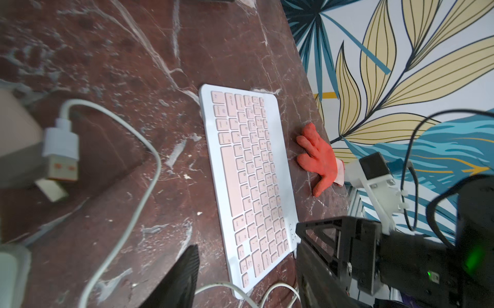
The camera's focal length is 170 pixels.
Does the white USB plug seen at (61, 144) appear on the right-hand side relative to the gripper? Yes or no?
no
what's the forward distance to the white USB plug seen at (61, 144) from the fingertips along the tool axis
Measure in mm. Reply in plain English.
39 millimetres or so.
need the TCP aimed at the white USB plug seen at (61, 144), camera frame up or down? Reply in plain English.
Move the hand up.
